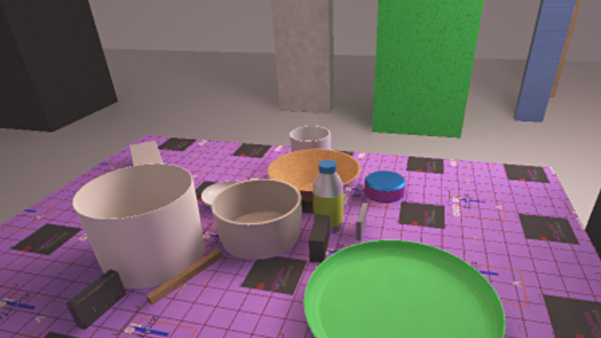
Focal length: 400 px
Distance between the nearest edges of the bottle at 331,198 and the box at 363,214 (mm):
31 millimeters
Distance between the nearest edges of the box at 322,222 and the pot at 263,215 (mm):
25 millimeters
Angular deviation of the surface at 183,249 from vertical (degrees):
2°
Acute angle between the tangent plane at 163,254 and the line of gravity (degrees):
2°
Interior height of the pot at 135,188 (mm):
129 millimeters
